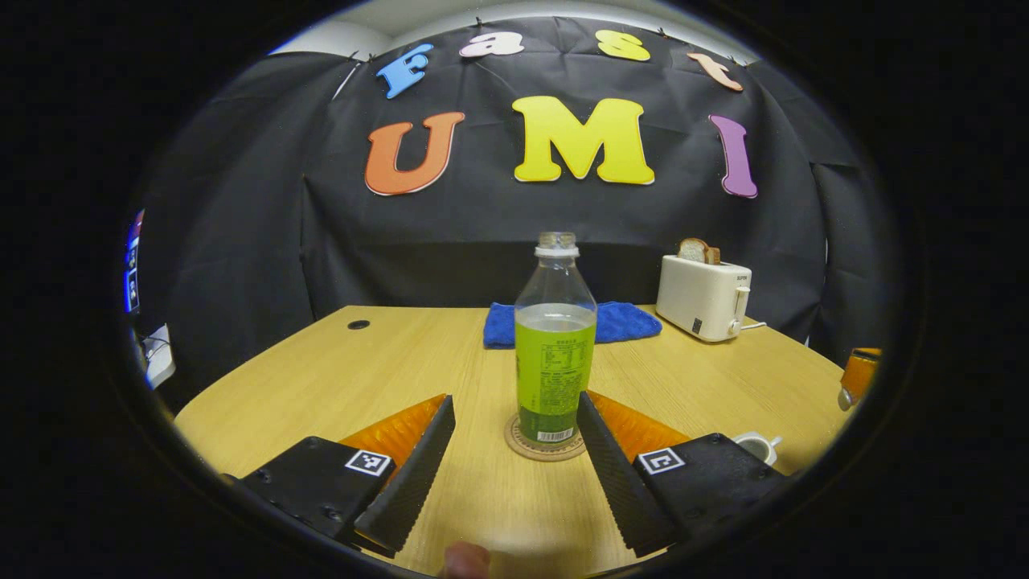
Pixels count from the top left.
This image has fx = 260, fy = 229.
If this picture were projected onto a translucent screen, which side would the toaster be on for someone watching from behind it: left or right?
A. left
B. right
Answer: A
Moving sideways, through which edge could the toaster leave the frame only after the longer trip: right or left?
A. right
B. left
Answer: B
